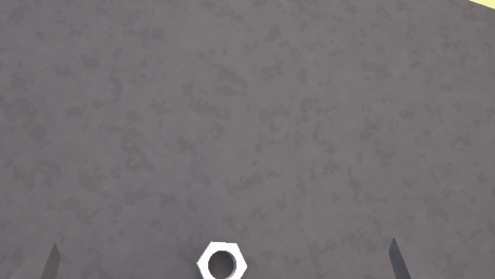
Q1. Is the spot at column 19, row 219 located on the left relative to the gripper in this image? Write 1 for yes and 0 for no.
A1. 1

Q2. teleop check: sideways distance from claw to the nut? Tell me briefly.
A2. Looks like 0.4 centimetres right.

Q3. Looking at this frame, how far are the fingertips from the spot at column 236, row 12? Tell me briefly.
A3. About 13.2 centimetres.

